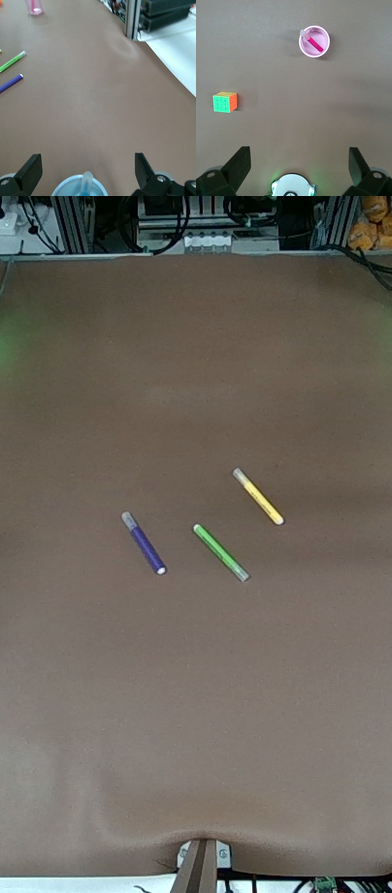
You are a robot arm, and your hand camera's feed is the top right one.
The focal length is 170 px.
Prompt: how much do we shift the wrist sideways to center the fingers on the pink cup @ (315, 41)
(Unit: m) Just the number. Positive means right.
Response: 0.025

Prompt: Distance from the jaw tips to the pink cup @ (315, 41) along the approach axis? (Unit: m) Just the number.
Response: 0.368

